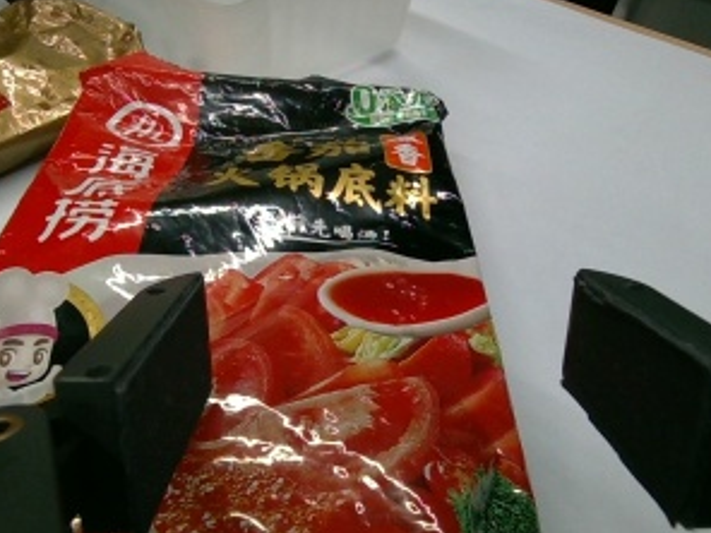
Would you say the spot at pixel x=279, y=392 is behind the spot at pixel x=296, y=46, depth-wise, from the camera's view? No
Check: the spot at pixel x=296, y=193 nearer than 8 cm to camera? No
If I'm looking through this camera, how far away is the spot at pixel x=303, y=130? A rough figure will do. 20 cm
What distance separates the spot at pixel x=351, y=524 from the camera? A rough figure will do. 9 cm
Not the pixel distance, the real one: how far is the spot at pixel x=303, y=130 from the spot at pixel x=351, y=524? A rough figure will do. 15 cm
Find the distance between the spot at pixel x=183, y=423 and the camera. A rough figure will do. 8 cm
